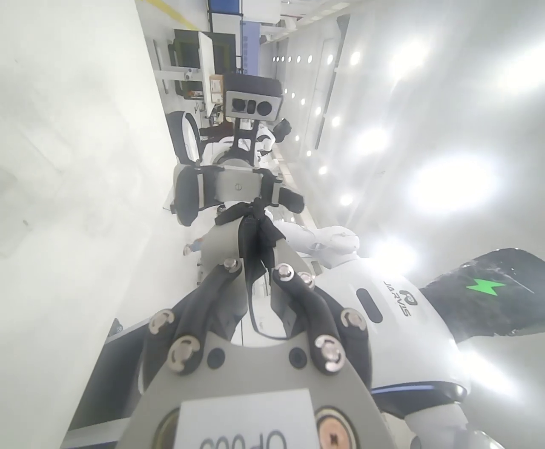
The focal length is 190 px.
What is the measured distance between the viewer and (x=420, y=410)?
0.329 meters

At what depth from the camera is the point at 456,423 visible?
308 millimetres

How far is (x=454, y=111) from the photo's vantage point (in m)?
2.910

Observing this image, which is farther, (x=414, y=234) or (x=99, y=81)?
(x=414, y=234)

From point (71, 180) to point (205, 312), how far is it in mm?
314

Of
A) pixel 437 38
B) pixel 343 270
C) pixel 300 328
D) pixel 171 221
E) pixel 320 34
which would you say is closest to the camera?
pixel 300 328

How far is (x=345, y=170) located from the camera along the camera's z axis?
4903mm

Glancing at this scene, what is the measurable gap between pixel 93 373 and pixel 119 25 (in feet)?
2.608

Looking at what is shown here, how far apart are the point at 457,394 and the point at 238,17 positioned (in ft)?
22.567

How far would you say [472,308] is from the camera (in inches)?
16.45

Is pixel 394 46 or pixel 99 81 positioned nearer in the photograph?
pixel 99 81

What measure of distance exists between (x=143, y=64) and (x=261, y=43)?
275.52 inches

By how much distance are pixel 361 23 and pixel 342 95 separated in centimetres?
131.8

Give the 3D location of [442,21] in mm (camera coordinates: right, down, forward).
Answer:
(2792, -3121, 2936)

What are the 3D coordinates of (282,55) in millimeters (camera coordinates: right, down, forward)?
(613, -5150, 5838)

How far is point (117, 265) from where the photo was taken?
13.54 inches

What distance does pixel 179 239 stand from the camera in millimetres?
2545

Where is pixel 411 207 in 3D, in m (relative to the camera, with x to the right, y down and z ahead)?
(2.848, -0.292, 3.623)

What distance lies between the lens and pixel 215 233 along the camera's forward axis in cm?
12.2

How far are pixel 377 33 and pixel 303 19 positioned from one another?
248.7 cm

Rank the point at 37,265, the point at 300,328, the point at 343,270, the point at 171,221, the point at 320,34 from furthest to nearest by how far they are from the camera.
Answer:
the point at 320,34, the point at 171,221, the point at 343,270, the point at 37,265, the point at 300,328

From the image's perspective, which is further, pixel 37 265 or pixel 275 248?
pixel 37 265

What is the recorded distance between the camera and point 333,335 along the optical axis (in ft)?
0.205
